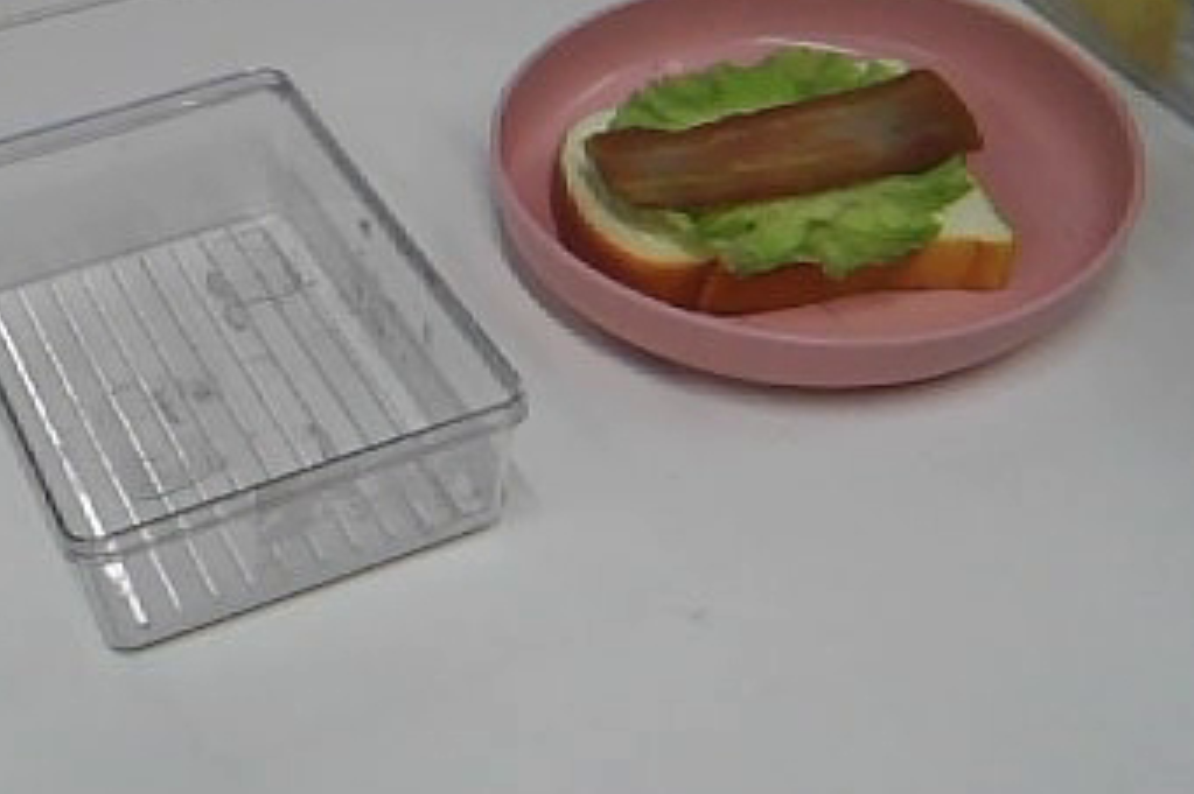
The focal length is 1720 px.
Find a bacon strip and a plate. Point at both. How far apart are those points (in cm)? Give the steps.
Bacon strip: at (905, 124), depth ≈ 56.4 cm
Plate: at (1062, 159), depth ≈ 58.3 cm
Difference across the image ≈ 5.9 cm
Depth difference = 58.3 − 56.4 = 1.9 cm
Total distance = √(difference across the image² + depth difference²) = √(5.9² + 1.9²) = 6.2 cm
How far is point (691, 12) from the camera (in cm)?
63.9
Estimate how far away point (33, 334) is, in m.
0.571
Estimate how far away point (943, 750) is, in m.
0.442
